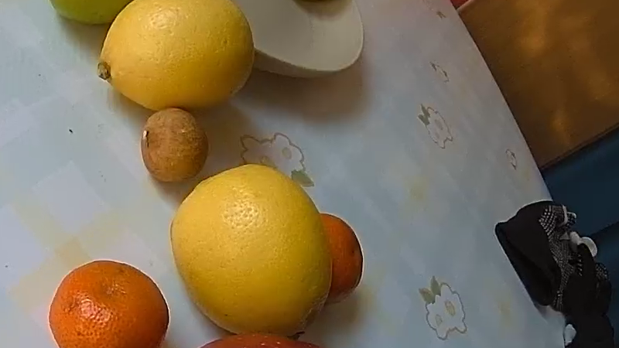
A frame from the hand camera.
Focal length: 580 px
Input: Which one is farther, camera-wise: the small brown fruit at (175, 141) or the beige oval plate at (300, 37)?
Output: beige oval plate
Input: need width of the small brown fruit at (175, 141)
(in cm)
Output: 2.6
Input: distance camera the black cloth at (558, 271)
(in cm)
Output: 42.0
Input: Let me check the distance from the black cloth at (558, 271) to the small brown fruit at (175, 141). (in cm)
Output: 35.8
